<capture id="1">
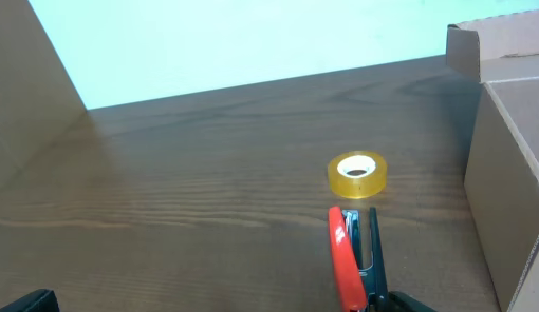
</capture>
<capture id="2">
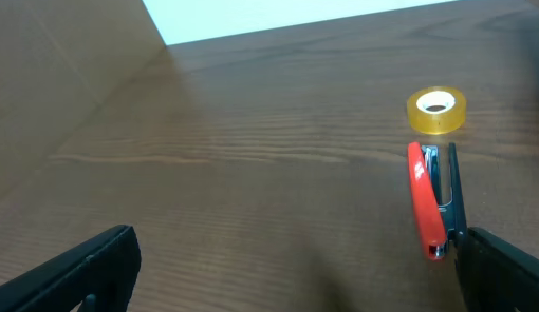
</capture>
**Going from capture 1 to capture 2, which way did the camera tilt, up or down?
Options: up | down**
down

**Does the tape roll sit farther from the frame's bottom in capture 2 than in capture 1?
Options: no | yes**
yes

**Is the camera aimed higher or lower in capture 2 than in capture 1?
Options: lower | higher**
lower

